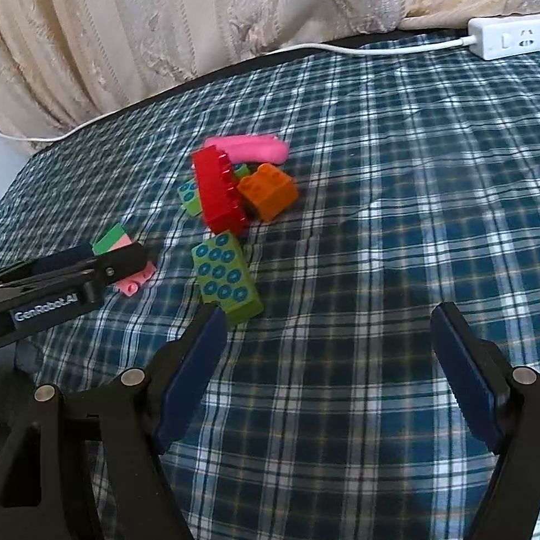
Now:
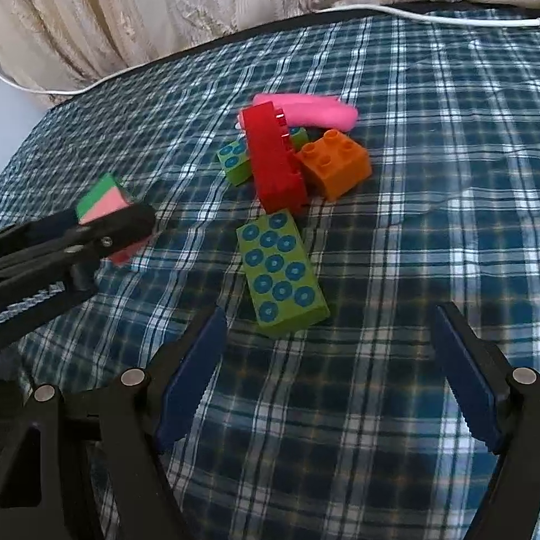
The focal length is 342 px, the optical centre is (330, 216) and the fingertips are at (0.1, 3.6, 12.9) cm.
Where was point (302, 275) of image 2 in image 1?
[239, 278]
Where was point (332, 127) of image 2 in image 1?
[266, 161]
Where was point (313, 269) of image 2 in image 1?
[250, 275]
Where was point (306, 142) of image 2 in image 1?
[245, 175]
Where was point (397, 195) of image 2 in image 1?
[318, 212]
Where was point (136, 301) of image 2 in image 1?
[116, 312]
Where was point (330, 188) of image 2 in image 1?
[263, 211]
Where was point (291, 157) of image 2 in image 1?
[231, 189]
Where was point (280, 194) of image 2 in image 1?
[223, 219]
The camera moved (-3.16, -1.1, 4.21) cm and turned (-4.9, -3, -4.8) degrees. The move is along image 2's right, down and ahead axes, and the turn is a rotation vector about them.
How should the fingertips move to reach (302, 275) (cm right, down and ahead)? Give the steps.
Match in image 1: (239, 278)
Lens distortion: too large to triangulate
Depth ≈ 14.9 cm
Right of the camera = (x - centre x) · depth / focal length = (302 - 330) · 14.9 / 342 = -1.2 cm
Down from the camera = (y - centre y) · depth / focal length = (275 - 216) · 14.9 / 342 = 2.6 cm
Offset = (right, down, depth) - fingertips = (-1.2, 2.6, 14.9) - (0.1, 3.6, 12.9) = (-1.3, -1.0, 2.0) cm
Between the fingers? no
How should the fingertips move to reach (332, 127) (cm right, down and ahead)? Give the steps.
Match in image 1: (266, 161)
Lens distortion: small
Without the rotation = (266, 161) rotated by (4.9, 3, 4.8) degrees = (289, 127)
Shift in x = 289 - 332 = -43 px
Pixels from centre = 289 - 330 = -41 px
Depth = (focal length · move right - pixels from centre · move ahead) / shift = (342 · (-3.16) - (-41) · 4.21) / (-43) = (-1080.72 - (-172.61)) / (-43) = -908.11 / (-43) = 21.1 cm
Right of the camera ≈ 0.1 cm
Down from the camera ≈ -5.7 cm
Offset = (right, down, depth) - fingertips = (0.1, -5.7, 21.1) - (0.1, 3.6, 12.9) = (0.0, -9.3, 8.2) cm
Between the fingers? no
